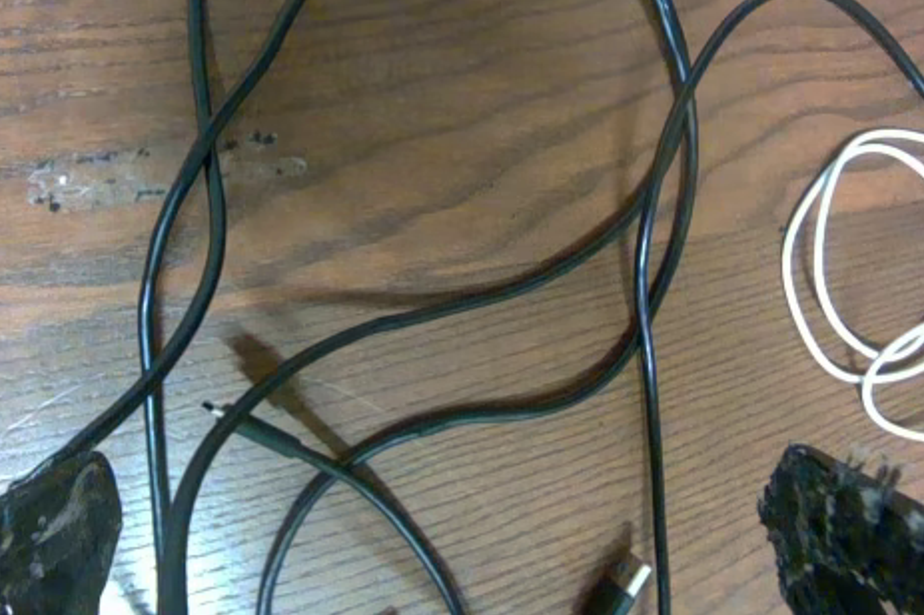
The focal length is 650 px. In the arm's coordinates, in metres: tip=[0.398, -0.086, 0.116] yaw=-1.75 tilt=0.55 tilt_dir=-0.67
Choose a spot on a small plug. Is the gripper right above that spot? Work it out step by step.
Small plug: at (611, 600)
Where the gripper would land: (329, 404)
Error right in the picture ≈ 0.102 m
Error up in the picture ≈ -0.075 m
Picture right, in the arm's axes = (cos(yaw), sin(yaw)) = (cos(-1.75), sin(-1.75)) = (-0.178, -0.984)
Picture up, in the arm's axes = (-sin(yaw), cos(yaw)) = (0.984, -0.178)
Move = error right × picture right + error up × picture up = 0.102 × (-0.178, -0.984) + (-0.075) × (0.984, -0.178) = (-0.092, -0.087) m
Target = tip + move = (0.398, -0.086) + (-0.092, -0.087) = (0.306, -0.173) m
Length of the move = √((-0.092)² + (-0.087)²) = 0.127 m
Lined up (within 0.02 m)? 0.127 ≥ 0.02, so no
